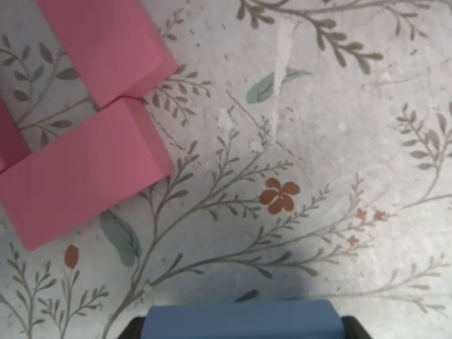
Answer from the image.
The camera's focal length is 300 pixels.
Edge to edge, how wide is the pink block? [cm]
approximately 2.9cm
Please estimate how far the desk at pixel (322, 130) lies from the pink block at pixel (76, 157). [cm]
approximately 8.9cm
How far does the desk lie from the point of view of this shot? [cm]
approximately 10.9cm
What is the longest measurement of the pink block? [cm]
approximately 6.2cm
Estimate depth: the pink block. [cm]
approximately 10.4cm
